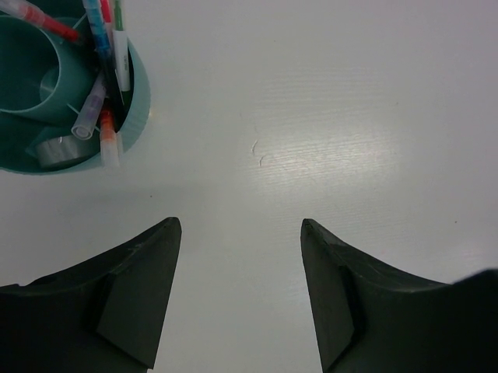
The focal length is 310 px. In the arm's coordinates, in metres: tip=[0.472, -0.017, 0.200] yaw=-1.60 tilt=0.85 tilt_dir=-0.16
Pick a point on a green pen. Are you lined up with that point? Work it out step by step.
Green pen: pixel (120, 35)
Where the gripper would land, going straight down: (222, 197)
Offset right in the picture ≈ -0.076 m
Offset up in the picture ≈ 0.127 m
Picture right, in the arm's axes = (cos(yaw), sin(yaw)) = (cos(-1.60), sin(-1.60)) = (-0.029, -1.000)
Picture up, in the arm's axes = (-sin(yaw), cos(yaw)) = (1.000, -0.029)
Move = offset right · picture right + offset up · picture up = -0.076 · (-0.029, -1.000) + 0.127 · (1.000, -0.029) = (0.129, 0.072) m
Goal = tip + move = (0.472, -0.017) + (0.129, 0.072) = (0.601, 0.055) m
Distance to move = √(0.129² + 0.072²) = 0.148 m
Lined up (within 0.02 m)? 0.148 ≥ 0.02, so no
